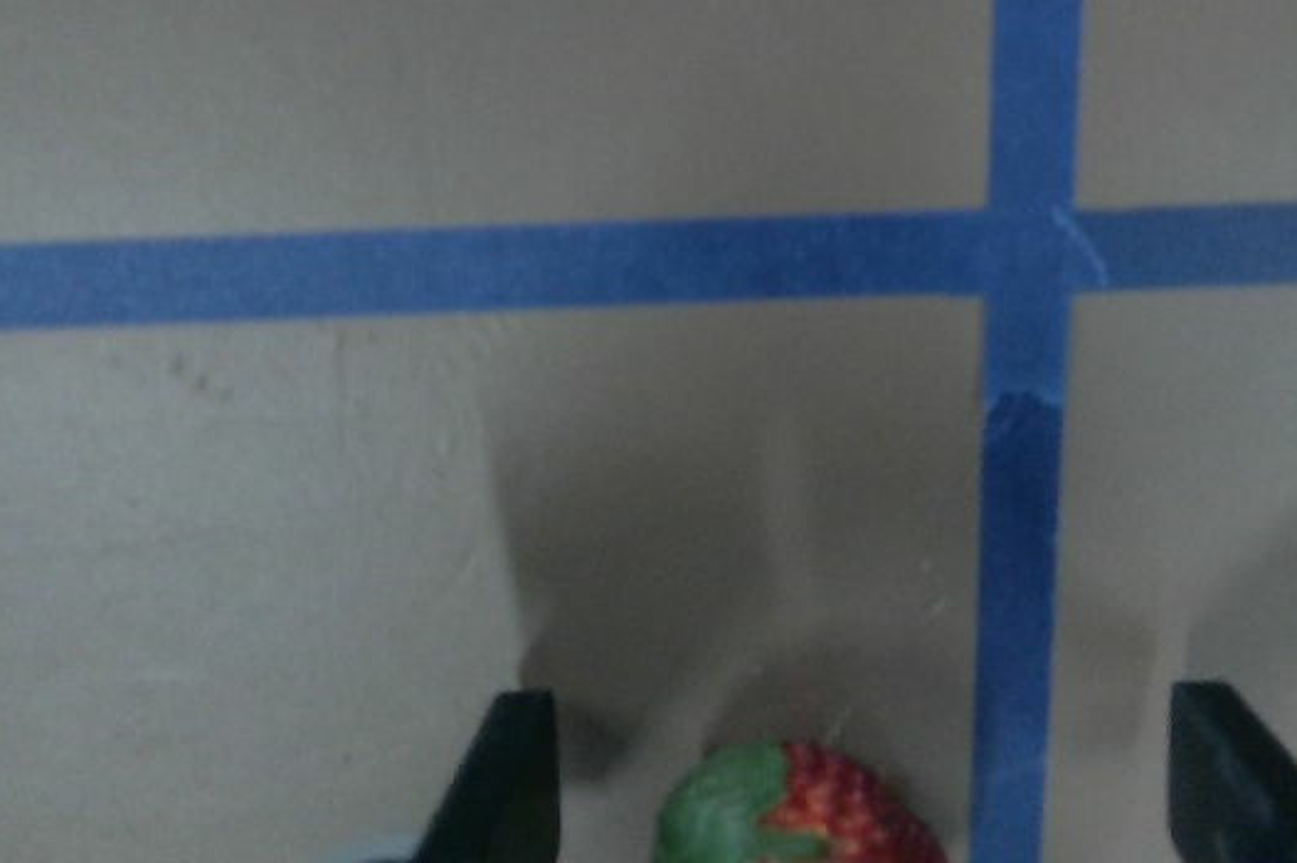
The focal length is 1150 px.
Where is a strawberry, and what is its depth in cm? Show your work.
Location: (775, 822)
Opposite edges: (659, 822), (920, 822)
Size in the image = 920 - 659 = 261 px
Physical size ≈ 3.2 cm
Distance = focal length · physical size / size in the image = 1150 · 3.2 / 261 = 14.1 cm
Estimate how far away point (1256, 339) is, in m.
0.137
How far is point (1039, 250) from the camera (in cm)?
13.3
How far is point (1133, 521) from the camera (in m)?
0.142
